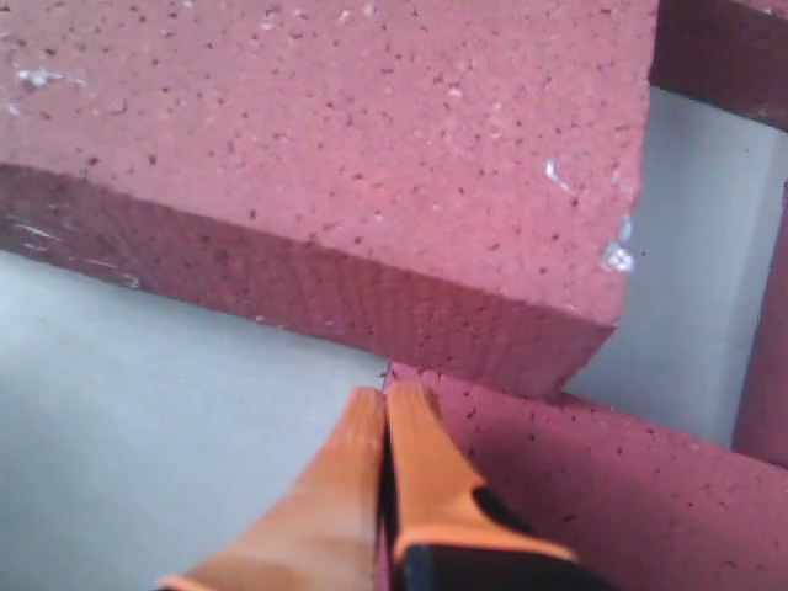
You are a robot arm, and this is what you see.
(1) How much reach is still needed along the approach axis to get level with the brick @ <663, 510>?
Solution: Roughly 1.5 cm ahead of the tips.
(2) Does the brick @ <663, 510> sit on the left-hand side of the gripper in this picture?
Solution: no
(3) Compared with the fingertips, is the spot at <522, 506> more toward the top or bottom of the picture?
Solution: The spot at <522, 506> is closer to the bottom edge than the fingertips.
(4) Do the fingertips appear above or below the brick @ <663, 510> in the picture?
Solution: In the picture, the fingertips are above the brick @ <663, 510>.
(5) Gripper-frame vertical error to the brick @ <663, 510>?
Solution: Go 3.4 cm down.
